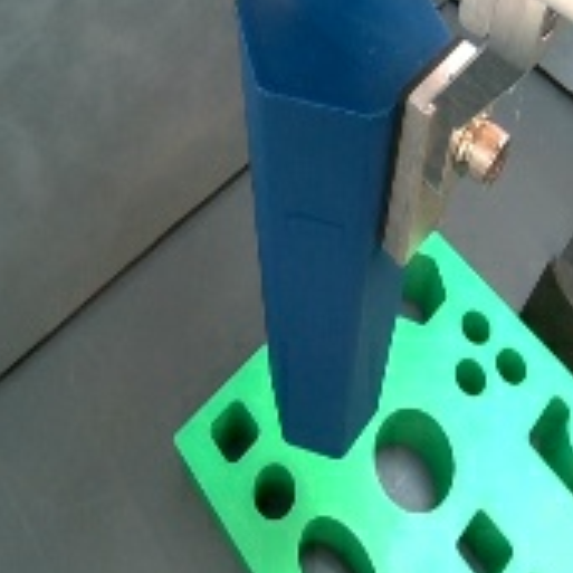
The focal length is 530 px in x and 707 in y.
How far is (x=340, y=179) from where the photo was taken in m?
0.13

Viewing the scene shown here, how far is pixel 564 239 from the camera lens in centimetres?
48.1

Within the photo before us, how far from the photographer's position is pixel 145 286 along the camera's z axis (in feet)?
1.48

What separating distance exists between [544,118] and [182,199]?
0.38 m

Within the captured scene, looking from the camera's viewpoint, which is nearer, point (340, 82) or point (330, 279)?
point (340, 82)

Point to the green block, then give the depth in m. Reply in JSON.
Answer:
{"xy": [524, 554], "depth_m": 0.318}

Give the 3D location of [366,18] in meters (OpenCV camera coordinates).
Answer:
(0.020, -0.050, 0.129)

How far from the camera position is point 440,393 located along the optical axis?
361 mm

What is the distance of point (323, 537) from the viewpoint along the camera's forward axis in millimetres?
355

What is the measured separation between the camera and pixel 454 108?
0.362ft

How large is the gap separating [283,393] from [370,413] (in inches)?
1.70

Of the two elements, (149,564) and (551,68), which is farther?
(551,68)

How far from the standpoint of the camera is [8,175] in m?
0.40

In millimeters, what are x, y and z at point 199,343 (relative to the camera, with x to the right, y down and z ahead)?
(-70, 34, 430)

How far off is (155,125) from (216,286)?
116mm

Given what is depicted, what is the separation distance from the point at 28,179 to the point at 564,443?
41.6 cm

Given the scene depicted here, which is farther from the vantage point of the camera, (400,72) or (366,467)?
(366,467)

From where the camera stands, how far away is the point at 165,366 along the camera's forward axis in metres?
0.42
